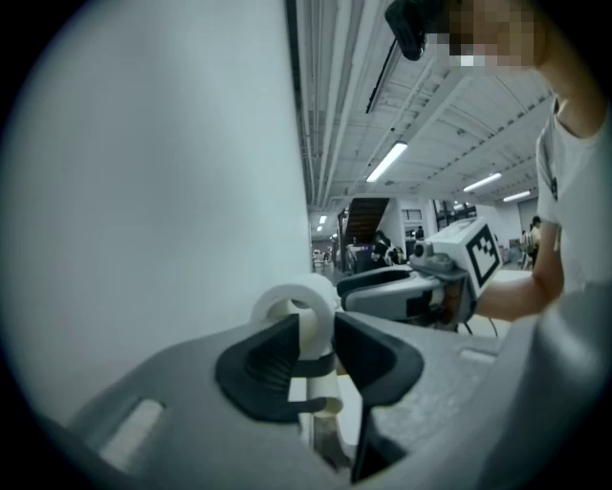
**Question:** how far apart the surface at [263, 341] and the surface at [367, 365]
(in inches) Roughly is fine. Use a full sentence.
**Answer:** The actual distance between the surface at [263, 341] and the surface at [367, 365] is close to 2 in.

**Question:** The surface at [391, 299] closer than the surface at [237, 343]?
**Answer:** no

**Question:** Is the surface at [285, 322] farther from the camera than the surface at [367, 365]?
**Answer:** yes

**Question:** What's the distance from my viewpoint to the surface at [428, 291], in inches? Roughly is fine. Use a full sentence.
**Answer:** The distance between the camera and the surface at [428, 291] comes out to 4 in.

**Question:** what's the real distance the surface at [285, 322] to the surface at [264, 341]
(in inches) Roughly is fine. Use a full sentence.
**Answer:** Measured in 3D, the distance from the surface at [285, 322] to the surface at [264, 341] is 1 in.

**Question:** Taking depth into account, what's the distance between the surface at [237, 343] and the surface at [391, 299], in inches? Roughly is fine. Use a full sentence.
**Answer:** Measured point to point, the surface at [237, 343] and the surface at [391, 299] are 5 in apart.

